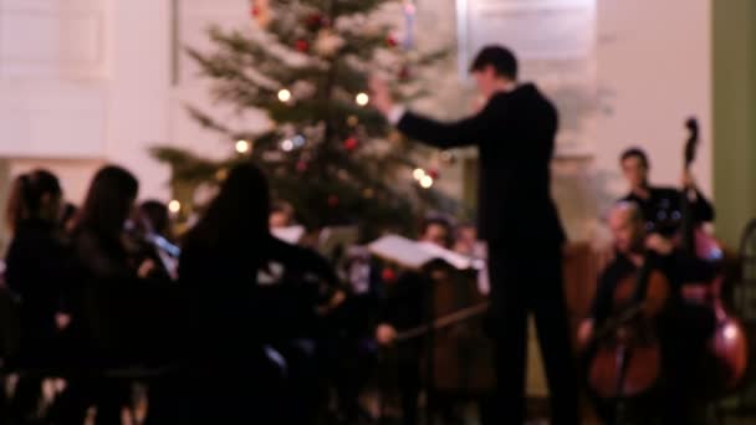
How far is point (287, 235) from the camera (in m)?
9.033
